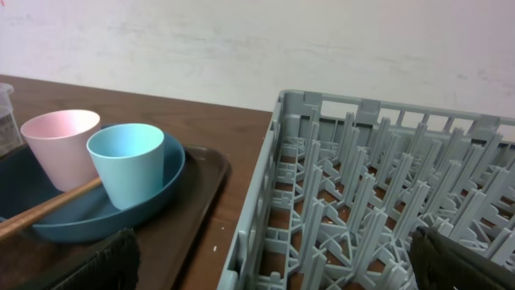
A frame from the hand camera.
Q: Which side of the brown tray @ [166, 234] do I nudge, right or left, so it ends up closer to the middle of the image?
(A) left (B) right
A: (A) left
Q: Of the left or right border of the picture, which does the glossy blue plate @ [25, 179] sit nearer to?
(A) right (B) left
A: (B) left
